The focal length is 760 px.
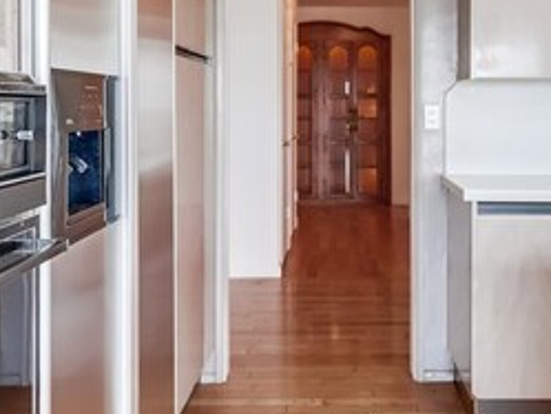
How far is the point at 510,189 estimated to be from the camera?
262 centimetres

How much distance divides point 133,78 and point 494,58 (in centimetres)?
155

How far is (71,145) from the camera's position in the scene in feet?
4.89

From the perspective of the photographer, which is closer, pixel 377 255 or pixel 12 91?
pixel 12 91

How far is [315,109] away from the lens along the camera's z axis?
8.47 metres

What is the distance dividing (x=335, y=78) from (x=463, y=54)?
18.1ft

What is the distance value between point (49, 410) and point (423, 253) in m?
2.11

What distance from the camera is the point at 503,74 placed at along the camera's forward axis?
275 centimetres

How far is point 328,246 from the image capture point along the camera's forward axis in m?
6.07

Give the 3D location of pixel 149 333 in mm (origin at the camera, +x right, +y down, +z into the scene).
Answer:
(-310, 308, 2022)

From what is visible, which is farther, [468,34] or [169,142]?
[468,34]

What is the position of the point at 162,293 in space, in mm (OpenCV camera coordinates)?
(-298, 224, 2155)

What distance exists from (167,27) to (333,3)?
631 centimetres

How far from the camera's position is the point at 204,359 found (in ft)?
10.5

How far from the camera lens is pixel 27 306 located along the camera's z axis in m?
1.24

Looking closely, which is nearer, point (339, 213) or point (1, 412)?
point (1, 412)

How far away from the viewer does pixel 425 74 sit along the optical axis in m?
3.07

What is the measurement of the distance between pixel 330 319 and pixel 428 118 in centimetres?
143

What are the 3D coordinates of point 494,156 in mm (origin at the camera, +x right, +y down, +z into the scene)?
(900, -208, 3063)

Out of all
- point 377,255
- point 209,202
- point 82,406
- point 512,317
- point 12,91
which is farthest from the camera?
point 377,255

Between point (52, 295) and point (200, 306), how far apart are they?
1.66m

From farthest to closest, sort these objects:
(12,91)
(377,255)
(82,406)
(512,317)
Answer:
(377,255) → (512,317) → (82,406) → (12,91)

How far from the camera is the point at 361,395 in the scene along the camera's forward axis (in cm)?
311
